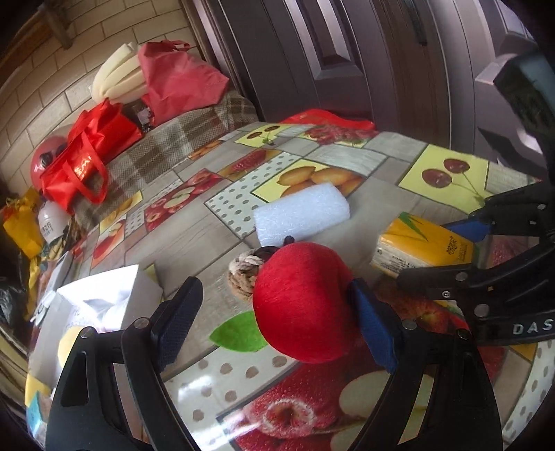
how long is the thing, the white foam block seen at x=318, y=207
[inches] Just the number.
3.5
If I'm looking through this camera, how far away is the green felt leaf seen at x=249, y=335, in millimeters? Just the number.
136
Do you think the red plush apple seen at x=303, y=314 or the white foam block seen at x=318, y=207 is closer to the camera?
red plush apple
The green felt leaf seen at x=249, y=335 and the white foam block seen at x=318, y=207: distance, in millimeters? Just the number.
125
